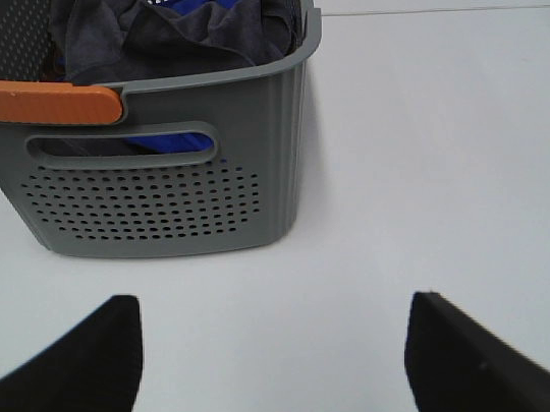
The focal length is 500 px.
Question: Along the viewing direction, how far away is the charcoal-grey plush terry towel seen at column 103, row 37? No need to be exact. Write numbers in words.
Answer: Fifty centimetres

Question: How far into the scene is pixel column 147, row 72, counting from the camera? No need to be exact. Write numbers in words.
Answer: Forty-seven centimetres

Question: How much extra depth does pixel column 364, row 73 have over pixel column 382, row 244? No need to be exact. Write numbers in words.
Answer: Seventeen centimetres

